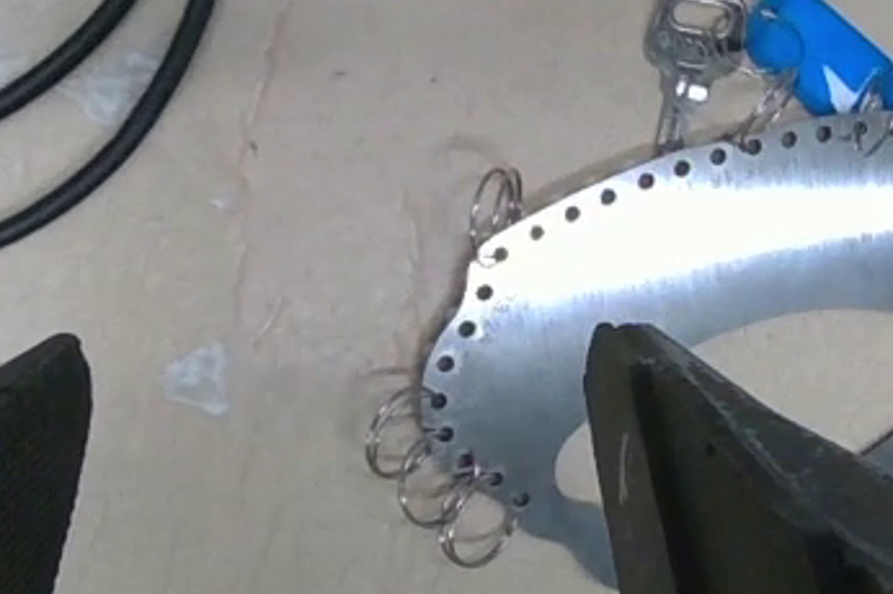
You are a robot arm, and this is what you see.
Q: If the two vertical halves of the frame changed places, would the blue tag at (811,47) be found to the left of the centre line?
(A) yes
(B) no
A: (A) yes
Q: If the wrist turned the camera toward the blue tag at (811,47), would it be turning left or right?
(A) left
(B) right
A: (B) right
